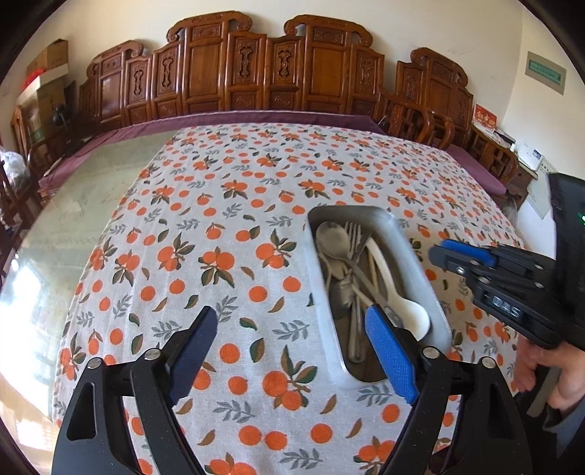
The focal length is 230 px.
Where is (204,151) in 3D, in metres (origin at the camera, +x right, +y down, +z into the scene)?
(-0.211, -0.232, 0.474)

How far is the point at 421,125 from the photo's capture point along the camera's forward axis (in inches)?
29.92

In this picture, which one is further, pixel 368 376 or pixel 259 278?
pixel 259 278

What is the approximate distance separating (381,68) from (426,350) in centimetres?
152.3

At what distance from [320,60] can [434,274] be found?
1291mm

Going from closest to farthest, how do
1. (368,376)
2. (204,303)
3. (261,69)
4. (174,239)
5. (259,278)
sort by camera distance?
(368,376)
(204,303)
(259,278)
(174,239)
(261,69)

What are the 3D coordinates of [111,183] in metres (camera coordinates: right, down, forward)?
(-0.427, -0.155, 0.387)

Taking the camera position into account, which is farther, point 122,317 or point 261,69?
point 261,69

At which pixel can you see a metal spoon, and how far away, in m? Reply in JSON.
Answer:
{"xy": [332, 238], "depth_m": 0.279}

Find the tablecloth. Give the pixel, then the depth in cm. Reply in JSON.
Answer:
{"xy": [234, 205], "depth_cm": 35.1}

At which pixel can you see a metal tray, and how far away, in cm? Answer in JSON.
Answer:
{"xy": [321, 303], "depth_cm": 21.0}

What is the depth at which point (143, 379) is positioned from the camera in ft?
0.185

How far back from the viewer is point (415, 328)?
0.207 meters

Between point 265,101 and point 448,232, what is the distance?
46.26 inches

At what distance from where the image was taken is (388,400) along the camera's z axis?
178mm

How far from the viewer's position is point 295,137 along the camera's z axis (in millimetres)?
557

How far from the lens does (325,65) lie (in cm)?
96.4

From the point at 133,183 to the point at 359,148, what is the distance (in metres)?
0.566

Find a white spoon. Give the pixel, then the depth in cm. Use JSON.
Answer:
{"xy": [412, 314], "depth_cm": 22.1}

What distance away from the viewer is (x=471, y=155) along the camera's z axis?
1.151m

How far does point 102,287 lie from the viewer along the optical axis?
227 mm
